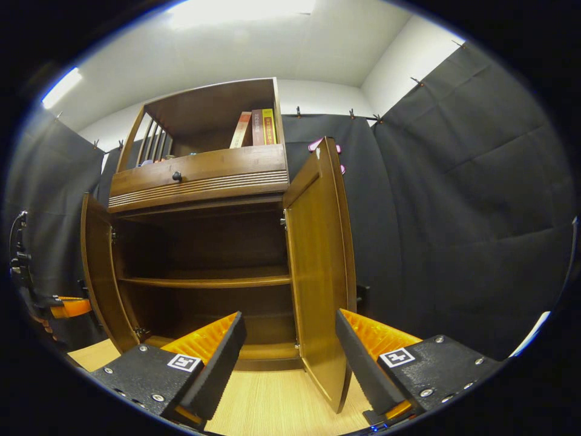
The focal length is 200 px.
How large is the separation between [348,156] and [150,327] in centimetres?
145.6

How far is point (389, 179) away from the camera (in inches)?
46.74

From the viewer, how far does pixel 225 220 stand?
838 mm

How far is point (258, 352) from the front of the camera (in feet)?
1.763

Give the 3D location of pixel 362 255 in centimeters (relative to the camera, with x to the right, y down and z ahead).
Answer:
(40.8, 23.7, 102.9)

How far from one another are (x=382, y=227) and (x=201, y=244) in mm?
985

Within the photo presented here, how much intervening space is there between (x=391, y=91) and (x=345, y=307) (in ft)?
8.197

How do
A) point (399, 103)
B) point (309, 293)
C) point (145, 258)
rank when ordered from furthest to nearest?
point (399, 103), point (145, 258), point (309, 293)

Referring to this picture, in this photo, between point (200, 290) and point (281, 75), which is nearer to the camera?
point (200, 290)

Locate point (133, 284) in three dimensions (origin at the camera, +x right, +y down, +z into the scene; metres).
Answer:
(-0.549, 0.263, 0.476)

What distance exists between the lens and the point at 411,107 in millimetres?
860

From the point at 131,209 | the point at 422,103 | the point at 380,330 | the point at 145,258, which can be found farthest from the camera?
the point at 422,103

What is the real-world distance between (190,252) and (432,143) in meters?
1.387

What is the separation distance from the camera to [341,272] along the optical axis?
0.185m

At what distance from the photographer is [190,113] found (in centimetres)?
74.6

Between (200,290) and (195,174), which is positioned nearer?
(195,174)

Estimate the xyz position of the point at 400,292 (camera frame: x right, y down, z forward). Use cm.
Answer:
(69.5, 51.6, 98.9)

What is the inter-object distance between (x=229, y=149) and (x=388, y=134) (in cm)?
120.6

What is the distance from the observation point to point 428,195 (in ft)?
2.819

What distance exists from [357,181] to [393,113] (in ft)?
2.242

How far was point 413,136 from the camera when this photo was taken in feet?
2.991

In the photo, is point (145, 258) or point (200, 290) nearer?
point (145, 258)

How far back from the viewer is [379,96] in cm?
181.2
